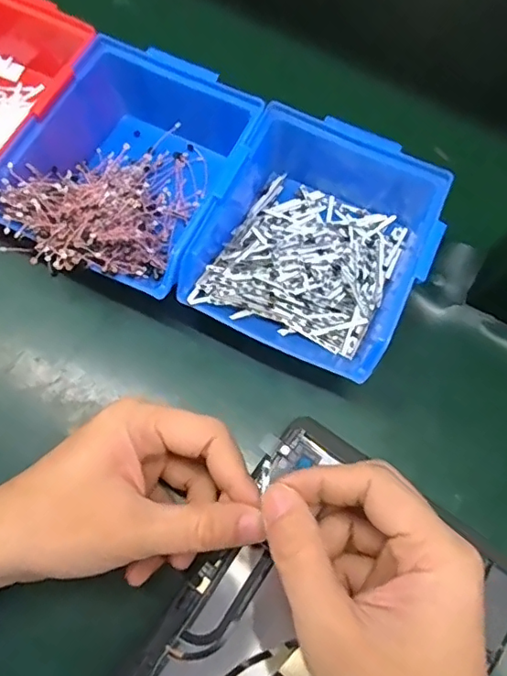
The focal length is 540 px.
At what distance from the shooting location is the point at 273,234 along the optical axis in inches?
14.38

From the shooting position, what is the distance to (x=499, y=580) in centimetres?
28.4

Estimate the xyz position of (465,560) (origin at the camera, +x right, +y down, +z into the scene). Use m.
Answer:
(0.079, 0.083, 0.203)

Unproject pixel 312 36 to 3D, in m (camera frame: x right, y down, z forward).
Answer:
(0.057, -0.293, 0.527)

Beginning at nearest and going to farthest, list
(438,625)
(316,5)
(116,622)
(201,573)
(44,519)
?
1. (438,625)
2. (44,519)
3. (201,573)
4. (116,622)
5. (316,5)

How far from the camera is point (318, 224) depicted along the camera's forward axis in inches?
14.63

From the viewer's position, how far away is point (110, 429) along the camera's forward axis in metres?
0.246

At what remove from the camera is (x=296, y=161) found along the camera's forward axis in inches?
14.66

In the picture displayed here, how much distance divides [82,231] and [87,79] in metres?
0.104

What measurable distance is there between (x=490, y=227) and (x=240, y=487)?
1.421 ft

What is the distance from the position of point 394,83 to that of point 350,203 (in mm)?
240

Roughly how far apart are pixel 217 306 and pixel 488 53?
0.402 meters

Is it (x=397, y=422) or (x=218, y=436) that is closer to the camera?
(x=218, y=436)

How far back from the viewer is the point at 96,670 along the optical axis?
30.1 centimetres

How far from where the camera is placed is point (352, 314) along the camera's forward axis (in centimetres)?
34.2

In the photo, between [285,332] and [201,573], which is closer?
[201,573]

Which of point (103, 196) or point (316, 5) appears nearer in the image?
point (103, 196)

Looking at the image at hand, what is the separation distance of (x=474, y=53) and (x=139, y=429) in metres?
0.493

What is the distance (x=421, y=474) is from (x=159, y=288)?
193 mm

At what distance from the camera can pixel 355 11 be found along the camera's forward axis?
521mm

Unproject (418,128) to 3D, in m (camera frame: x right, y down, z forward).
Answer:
(0.168, -0.213, 0.553)

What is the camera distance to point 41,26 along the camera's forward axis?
0.406 m

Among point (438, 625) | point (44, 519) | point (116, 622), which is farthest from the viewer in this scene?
point (116, 622)
